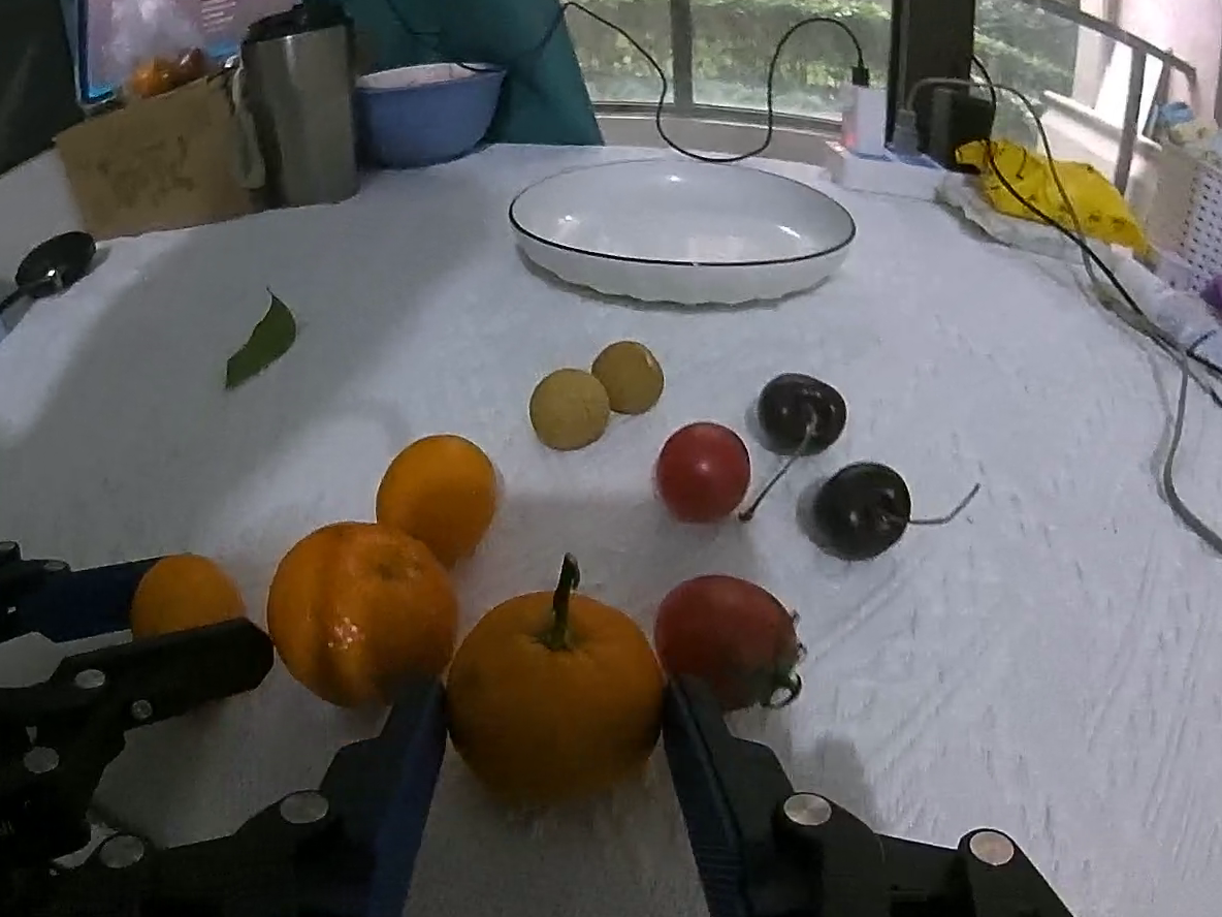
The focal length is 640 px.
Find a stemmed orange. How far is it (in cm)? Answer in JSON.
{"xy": [557, 694], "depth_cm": 10.6}
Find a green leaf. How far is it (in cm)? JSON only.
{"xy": [263, 343], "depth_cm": 27.8}
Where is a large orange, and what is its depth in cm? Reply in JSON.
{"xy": [361, 611], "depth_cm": 12.8}
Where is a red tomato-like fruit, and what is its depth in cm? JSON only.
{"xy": [728, 642], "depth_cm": 12.1}
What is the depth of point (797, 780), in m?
0.127
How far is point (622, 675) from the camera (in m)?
0.109
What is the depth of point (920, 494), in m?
0.182
